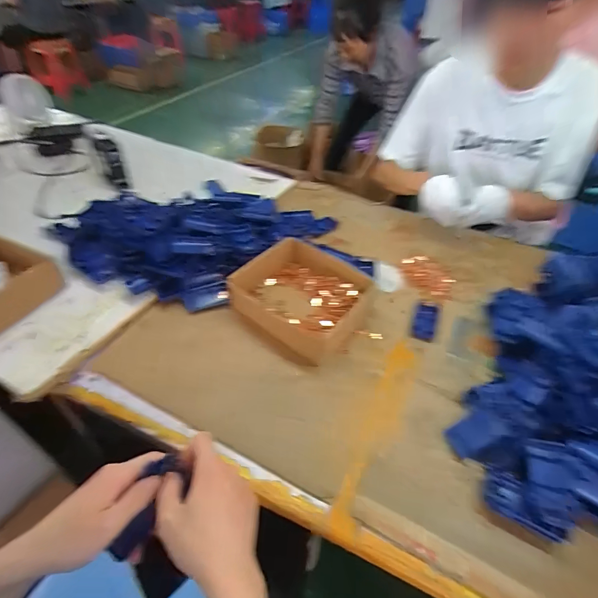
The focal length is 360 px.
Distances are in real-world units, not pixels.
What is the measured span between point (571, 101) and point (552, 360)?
605mm

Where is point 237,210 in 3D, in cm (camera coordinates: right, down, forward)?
(-14.3, -20.7, 85.3)

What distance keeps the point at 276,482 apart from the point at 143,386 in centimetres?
25.9

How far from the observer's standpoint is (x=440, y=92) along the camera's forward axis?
2.876 ft

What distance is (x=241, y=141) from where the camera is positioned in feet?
8.25

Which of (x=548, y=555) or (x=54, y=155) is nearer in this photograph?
(x=548, y=555)

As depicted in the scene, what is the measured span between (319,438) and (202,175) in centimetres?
78.4

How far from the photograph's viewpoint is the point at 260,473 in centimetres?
48.6

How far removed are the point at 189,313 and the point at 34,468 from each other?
567 mm

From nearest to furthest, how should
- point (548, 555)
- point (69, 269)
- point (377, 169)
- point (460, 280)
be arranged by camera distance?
1. point (548, 555)
2. point (69, 269)
3. point (460, 280)
4. point (377, 169)

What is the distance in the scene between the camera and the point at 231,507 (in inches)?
12.61

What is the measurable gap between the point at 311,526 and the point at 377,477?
0.348 ft

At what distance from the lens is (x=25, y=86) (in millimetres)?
1119

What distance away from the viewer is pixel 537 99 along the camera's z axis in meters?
0.80

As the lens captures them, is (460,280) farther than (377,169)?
No

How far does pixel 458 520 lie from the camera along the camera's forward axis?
453mm

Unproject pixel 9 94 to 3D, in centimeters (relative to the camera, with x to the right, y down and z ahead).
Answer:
(-88.8, -62.7, 111.4)

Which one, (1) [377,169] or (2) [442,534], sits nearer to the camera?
(2) [442,534]

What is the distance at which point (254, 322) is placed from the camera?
2.104ft

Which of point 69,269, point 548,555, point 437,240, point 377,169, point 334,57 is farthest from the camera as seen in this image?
point 334,57

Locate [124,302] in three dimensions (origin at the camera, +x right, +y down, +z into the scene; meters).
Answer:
(-0.316, 0.007, 0.659)

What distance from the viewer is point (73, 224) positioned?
79.2 cm

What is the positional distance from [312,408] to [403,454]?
143 millimetres
